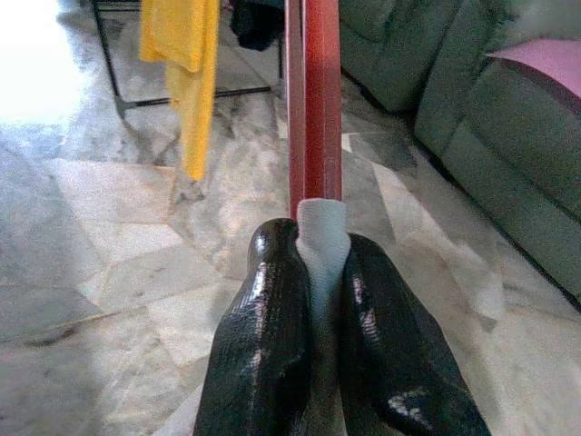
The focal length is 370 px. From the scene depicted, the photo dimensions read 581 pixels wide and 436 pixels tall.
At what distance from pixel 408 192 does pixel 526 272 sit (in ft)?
1.302

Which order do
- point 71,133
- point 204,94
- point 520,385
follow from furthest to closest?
point 71,133 → point 520,385 → point 204,94

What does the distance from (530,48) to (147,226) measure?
3.331ft

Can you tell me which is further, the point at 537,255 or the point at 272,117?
the point at 272,117

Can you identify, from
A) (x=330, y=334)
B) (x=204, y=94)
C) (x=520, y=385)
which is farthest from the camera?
(x=520, y=385)

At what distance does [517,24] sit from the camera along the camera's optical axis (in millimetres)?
874

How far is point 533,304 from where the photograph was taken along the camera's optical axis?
95.4 cm

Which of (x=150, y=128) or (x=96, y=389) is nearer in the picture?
(x=96, y=389)

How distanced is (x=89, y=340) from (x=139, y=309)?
10.3 cm

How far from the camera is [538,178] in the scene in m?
0.891

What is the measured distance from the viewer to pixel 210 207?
0.947 m

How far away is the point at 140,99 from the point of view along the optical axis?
45.95 inches

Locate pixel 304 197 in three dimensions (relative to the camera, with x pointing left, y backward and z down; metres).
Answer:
(-0.003, -0.087, -0.004)

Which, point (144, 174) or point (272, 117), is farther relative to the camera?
point (272, 117)

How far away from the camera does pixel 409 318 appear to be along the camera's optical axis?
0.062m

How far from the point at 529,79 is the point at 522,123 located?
3.99 inches

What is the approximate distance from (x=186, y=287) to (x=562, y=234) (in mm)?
913

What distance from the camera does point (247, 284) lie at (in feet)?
0.234

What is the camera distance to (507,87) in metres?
0.881

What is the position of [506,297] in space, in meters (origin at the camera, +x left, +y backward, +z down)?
(-0.559, -0.954, 0.214)

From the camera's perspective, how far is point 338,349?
0.239 ft

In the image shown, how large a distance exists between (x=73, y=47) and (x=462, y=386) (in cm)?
159.4

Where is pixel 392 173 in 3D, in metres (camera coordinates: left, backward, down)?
(-0.320, -1.178, -0.136)
